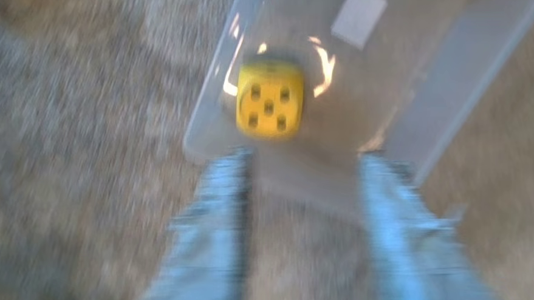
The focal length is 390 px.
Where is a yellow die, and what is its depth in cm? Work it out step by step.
Pixel: (270, 98)
Edges: (237, 97), (303, 101)
Size in the image = √((303 − 237)² + (101 − 97)²) = 66 px
Physical size ≈ 5.1 cm
Depth = focal length × physical size ÷ size in the image = 390 × 5.1 ÷ 66 = 30.1 cm
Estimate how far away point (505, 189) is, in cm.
39.5
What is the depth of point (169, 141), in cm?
37.4
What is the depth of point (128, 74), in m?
0.35
